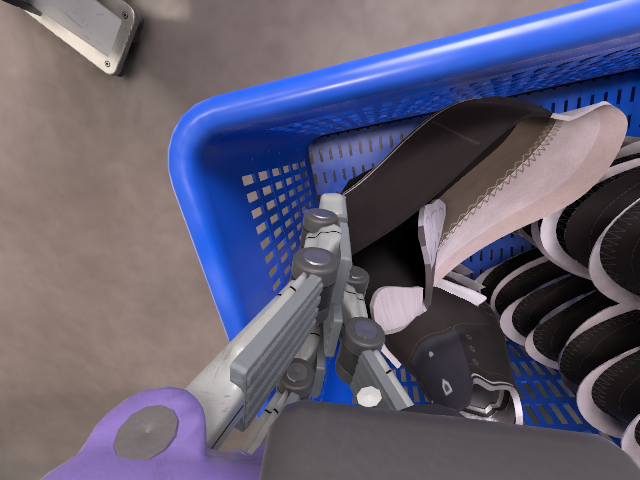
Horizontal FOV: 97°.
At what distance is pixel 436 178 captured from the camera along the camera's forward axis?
0.157 m

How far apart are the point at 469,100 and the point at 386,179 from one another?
0.341 ft

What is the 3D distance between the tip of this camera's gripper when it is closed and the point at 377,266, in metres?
0.046

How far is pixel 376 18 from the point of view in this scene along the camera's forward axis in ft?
1.227

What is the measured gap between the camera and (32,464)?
0.874 metres

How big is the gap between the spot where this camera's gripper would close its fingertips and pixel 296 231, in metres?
0.207

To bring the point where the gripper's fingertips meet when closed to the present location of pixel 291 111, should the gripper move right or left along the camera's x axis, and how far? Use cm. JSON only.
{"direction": "left", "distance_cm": 2.1}

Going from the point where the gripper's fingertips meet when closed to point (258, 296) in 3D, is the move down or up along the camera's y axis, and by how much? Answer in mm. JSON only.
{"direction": "down", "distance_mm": 34}

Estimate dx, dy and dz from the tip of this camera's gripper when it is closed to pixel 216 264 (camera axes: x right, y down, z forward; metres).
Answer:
(-0.078, 0.001, 0.045)

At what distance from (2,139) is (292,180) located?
557mm

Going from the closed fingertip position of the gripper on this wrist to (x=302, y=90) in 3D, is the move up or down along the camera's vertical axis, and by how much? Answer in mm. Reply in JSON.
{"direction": "up", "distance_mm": 97}

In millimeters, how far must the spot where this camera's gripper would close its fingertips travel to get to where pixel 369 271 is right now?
38

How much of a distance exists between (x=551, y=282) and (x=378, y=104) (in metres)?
0.340

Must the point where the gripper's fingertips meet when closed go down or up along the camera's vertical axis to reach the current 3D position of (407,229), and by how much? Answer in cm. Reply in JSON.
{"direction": "up", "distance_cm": 2.5}

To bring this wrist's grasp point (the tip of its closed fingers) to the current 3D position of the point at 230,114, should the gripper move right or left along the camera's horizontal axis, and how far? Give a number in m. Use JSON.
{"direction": "left", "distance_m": 0.056}

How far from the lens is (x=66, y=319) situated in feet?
2.094

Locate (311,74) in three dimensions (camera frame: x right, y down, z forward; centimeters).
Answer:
(-0.5, -8.9, 15.2)

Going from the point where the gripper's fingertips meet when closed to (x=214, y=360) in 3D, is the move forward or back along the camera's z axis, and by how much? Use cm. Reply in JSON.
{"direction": "back", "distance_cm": 9.5}

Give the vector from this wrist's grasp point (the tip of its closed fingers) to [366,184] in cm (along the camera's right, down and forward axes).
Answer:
(2.6, -5.3, 3.6)

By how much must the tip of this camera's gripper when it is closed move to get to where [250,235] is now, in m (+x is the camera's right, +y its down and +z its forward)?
(-0.065, -0.020, 0.091)
